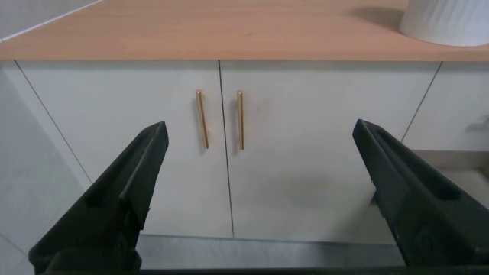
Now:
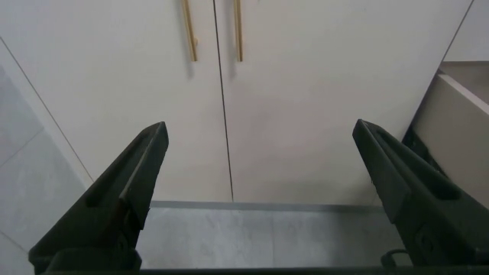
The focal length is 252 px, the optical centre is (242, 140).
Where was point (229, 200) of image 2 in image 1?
[229, 235]
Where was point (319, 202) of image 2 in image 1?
[307, 239]
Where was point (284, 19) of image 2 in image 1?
[277, 120]
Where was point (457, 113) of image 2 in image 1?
hidden
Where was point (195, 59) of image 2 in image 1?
[207, 147]
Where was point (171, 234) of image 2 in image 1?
[179, 262]
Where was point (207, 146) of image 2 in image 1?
[213, 198]
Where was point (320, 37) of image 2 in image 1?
[304, 131]
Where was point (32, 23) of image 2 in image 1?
[82, 119]
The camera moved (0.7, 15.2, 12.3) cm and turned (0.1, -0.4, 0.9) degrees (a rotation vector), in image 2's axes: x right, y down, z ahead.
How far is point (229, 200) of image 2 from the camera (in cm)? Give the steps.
Match in image 1: (229, 235)
Lens distortion: small
Corrected for the turn = (229, 235) rotated by (-0.1, 0.4, -0.9) degrees = (232, 236)
Shift in y = 236 - 200 = 36 px
Pixels from centre = 236 - 140 = 96 px
Depth = (focal length * move down - pixels from centre * move ahead) / shift = (252 * 15.2 - 96 * 12.3) / 36 = (3830.4 - 1180.8) / 36 = 2649.6 / 36 = 73.6 cm
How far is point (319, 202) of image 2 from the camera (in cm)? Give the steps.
Match in image 1: (307, 239)
Lens distortion: small
Corrected for the turn = (307, 239) rotated by (-0.1, 0.4, -0.9) degrees = (310, 239)
Shift in y = 239 - 202 = 37 px
Pixels from centre = 239 - 140 = 99 px
Depth = (focal length * move down - pixels from centre * move ahead) / shift = (252 * 15.2 - 99 * 12.3) / 37 = (3830.4 - 1217.7) / 37 = 2612.7 / 37 = 70.6 cm
